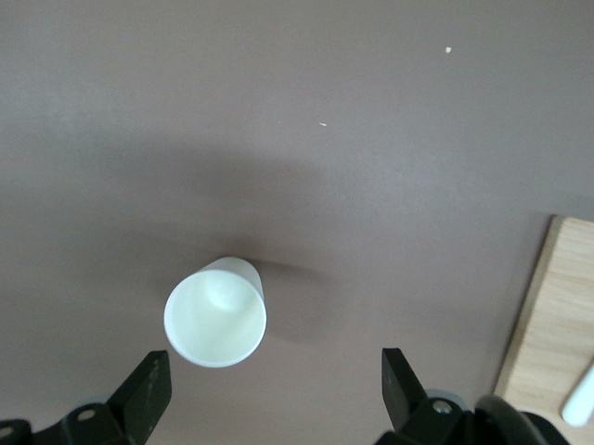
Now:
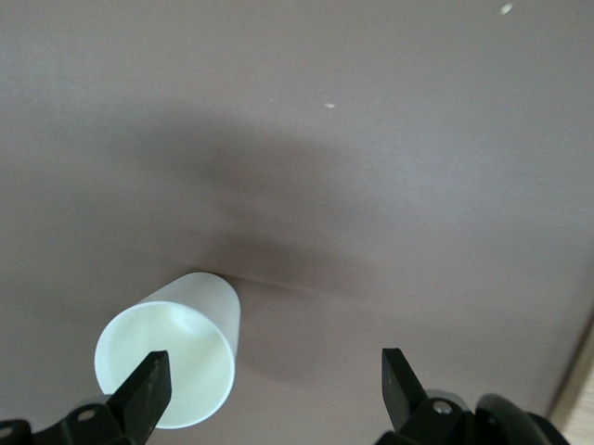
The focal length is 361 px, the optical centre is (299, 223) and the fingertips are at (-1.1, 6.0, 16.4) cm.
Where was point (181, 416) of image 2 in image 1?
[222, 359]
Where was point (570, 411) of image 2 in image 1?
[513, 363]
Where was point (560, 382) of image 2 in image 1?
[506, 344]
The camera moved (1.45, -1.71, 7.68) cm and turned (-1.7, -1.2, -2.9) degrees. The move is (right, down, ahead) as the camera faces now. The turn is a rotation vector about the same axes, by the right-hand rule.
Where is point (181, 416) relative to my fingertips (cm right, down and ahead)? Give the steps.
Same point in image 1: (222, 359)
Lens distortion: small
With the camera's turn undone = (222, 359) rotated by (1.7, 1.2, 2.9) degrees = (224, 343)
Disparity in y = 343 − 416 = -73 px
Pixels from centre = 343 − 223 = 120 px
Depth = (focal length × move down − pixels from centre × move ahead) ÷ disparity = (361 × (-1.71) − 120 × 7.68) ÷ (-73) = (-617.31 − 921.6) ÷ (-73) = -1538.91 ÷ (-73) = 21.1 cm
Right of the camera ≈ -7.0 cm
Down from the camera ≈ 11.4 cm
From the fingertips = (right, down, depth) − fingertips = (-7.0, 11.4, 21.1) − (-1.1, 6.0, 16.4) = (-5.9, 5.4, 4.7) cm
Is that point where the fingertips would close? no
